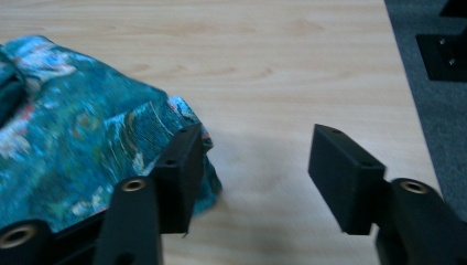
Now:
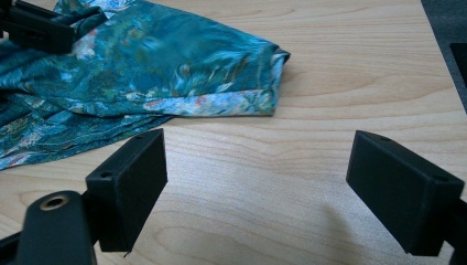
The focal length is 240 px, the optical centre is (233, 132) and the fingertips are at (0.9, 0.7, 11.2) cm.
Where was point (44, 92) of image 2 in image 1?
out of view
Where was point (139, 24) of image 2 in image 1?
[91, 109]
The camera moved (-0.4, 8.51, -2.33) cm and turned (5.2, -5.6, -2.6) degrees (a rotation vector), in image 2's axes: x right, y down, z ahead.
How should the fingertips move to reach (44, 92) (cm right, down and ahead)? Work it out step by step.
In image 1: out of view, so can't triangulate
Estimated depth ~ 18.4 cm
Right of the camera = (x - centre x) * depth / focal length = (44 - 233) * 18.4 / 240 = -14.5 cm
Down from the camera = (y - centre y) * depth / focal length = (92 - 132) * 18.4 / 240 = -3.1 cm
From the fingertips = (right, down, depth) - fingertips = (-14.5, -3.1, 18.4) - (0.9, 0.7, 11.2) = (-15.4, -3.8, 7.2) cm
Would the fingertips close on that exact spot? no
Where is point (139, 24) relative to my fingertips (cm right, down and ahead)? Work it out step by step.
In image 1: (91, 109)
Lens distortion: small
Without the rotation = (91, 109) rotated by (-5.2, 5.6, 2.6) degrees = (122, 126)
Disparity in y = 126 - 24 = 102 px
Pixels from centre = 126 - 132 = -6 px
Depth = (focal length * move down - pixels from centre * move ahead) / disparity = (240 * 8.51 - (-6) * (-2.33)) / 102 = (2042.4 - 13.98) / 102 = 2028.42 / 102 = 19.9 cm
Right of the camera = (x - centre x) * depth / focal length = (139 - 233) * 19.9 / 240 = -7.8 cm
Down from the camera = (y - centre y) * depth / focal length = (24 - 132) * 19.9 / 240 = -9.0 cm
From the fingertips = (right, down, depth) - fingertips = (-7.8, -9.0, 19.9) - (0.9, 0.7, 11.2) = (-8.7, -9.7, 8.7) cm
Would the fingertips close on that exact spot? no
